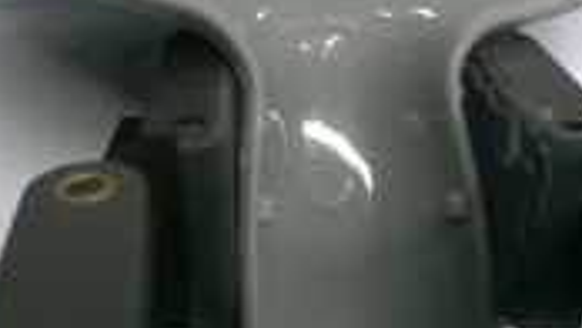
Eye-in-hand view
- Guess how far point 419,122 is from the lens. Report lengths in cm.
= 10.2
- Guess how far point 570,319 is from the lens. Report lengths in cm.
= 9.1
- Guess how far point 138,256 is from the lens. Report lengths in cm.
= 7.1
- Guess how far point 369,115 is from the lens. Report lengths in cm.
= 10.3
